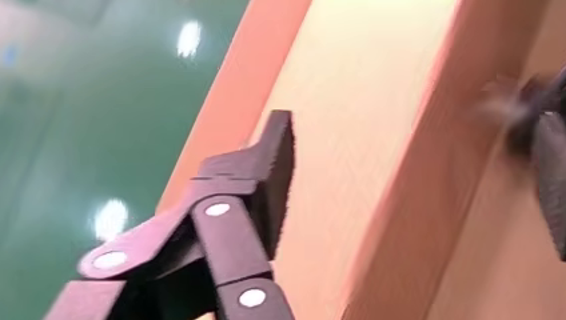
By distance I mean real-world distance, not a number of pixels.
How far is the point at (254, 298) located from the point at (379, 251)? Roughly is fine. Spell it out.
Answer: Seven inches.
Tell me the distance from the viewpoint to the point at (562, 6). Roughly is fine. Spell it out.
Answer: Twelve inches.
How far does the point at (192, 240) lie from the point of view of this shot? Roughly is fine. Spell it out.
Answer: Five inches.
